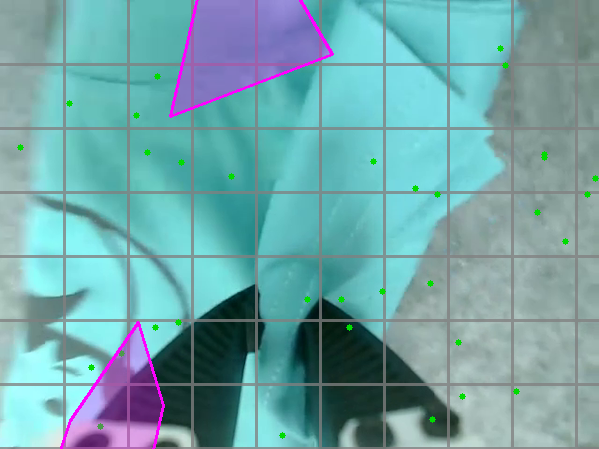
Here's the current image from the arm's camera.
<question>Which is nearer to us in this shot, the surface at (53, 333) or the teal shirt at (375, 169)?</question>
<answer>the teal shirt at (375, 169)</answer>
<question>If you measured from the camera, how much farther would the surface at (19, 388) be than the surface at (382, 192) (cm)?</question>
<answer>around 3.9cm</answer>
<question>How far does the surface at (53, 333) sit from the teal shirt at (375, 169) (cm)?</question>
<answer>around 12.1cm</answer>
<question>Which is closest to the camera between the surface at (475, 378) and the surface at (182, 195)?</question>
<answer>the surface at (182, 195)</answer>
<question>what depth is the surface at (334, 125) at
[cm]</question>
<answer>around 10.7cm</answer>
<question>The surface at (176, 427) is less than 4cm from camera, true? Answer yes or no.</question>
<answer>no</answer>
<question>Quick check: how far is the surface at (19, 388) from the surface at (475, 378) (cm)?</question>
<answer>around 17.0cm</answer>
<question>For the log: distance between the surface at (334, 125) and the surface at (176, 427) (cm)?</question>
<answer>around 7.6cm</answer>
